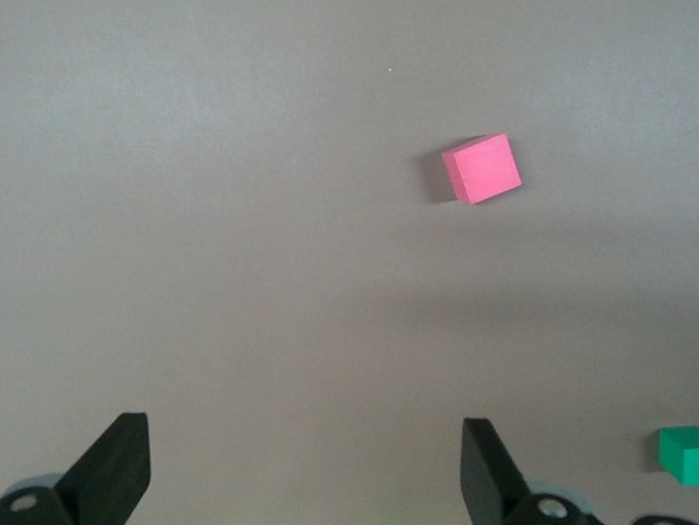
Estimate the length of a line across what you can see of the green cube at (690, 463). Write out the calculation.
Real size ≈ 7.2 cm
Edges: (690, 426), (690, 485)
Apparent size = 485 - 426 = 59 px
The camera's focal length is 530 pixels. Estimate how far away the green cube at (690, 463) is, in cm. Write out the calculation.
Depth = focal length × real size / apparent size = 530 × 7.2 / 59 = 64.7 cm
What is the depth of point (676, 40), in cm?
60.6
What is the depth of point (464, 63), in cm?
60.8
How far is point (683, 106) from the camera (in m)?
0.619
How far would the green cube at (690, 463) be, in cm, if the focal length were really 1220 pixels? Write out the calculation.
Depth = focal length × real size / apparent size = 1220 × 7.2 / 59 = 148.9 cm
